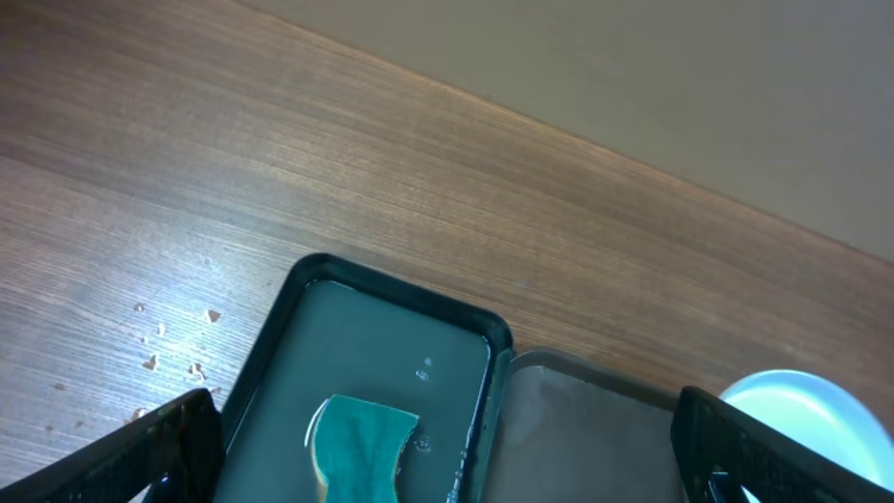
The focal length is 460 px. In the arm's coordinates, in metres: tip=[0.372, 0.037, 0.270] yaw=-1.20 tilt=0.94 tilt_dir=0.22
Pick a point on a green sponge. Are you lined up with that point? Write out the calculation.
Green sponge: at (361, 431)
Where the gripper would land, going straight down: (372, 461)
Offset right in the picture ≈ -0.009 m
Offset up in the picture ≈ 0.020 m
Picture right, in the arm's axes = (cos(yaw), sin(yaw)) = (cos(-1.20), sin(-1.20)) = (0.362, -0.932)
Picture up, in the arm's axes = (-sin(yaw), cos(yaw)) = (0.932, 0.362)
Move = offset right * picture right + offset up * picture up = -0.009 * (0.362, -0.932) + 0.020 * (0.932, 0.362) = (0.015, 0.016) m
Goal = tip + move = (0.372, 0.037) + (0.015, 0.016) = (0.387, 0.053) m
Distance to move = sqrt(0.015^2 + 0.016^2) = 0.022 m
Lined up (within 0.02 m)? 0.022 >= 0.02, so no
